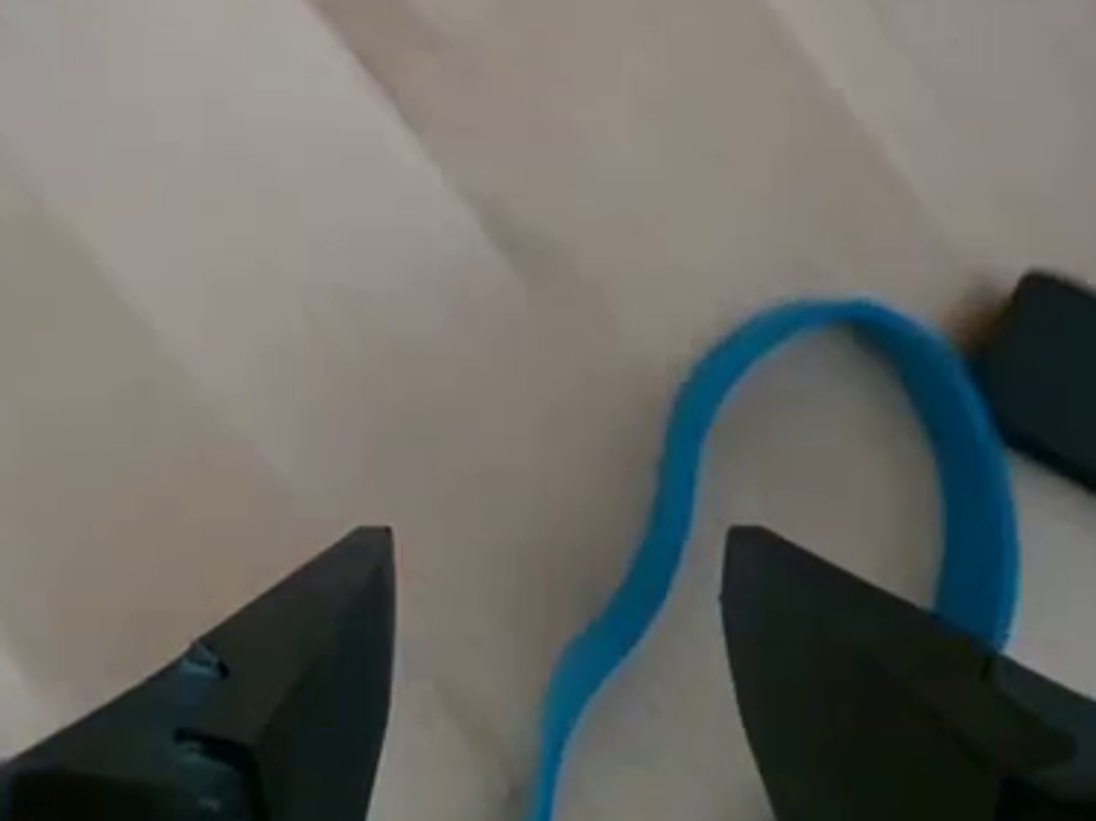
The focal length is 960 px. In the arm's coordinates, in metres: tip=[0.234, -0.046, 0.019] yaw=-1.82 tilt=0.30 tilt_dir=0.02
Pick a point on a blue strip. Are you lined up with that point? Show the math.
Blue strip: at (977, 585)
Where the gripper would land: (567, 526)
Gap right in the image: about 0.057 m
Gap up in the image: about -0.007 m
Image right, in the arm's axes = (cos(yaw), sin(yaw)) = (cos(-1.82), sin(-1.82)) = (-0.247, -0.969)
Image up, in the arm's axes = (-sin(yaw), cos(yaw)) = (0.969, -0.247)
Move = gap right * image right + gap up * image up = 0.057 * (-0.247, -0.969) + (-0.007) * (0.969, -0.247) = (-0.021, -0.054) m
Goal = tip + move = (0.234, -0.046) + (-0.021, -0.054) = (0.213, -0.100) m
Distance to move = sqrt((-0.021)^2 + (-0.054)^2) = 0.058 m
Lined up (within 0.02 m)? 0.058 >= 0.02, so no
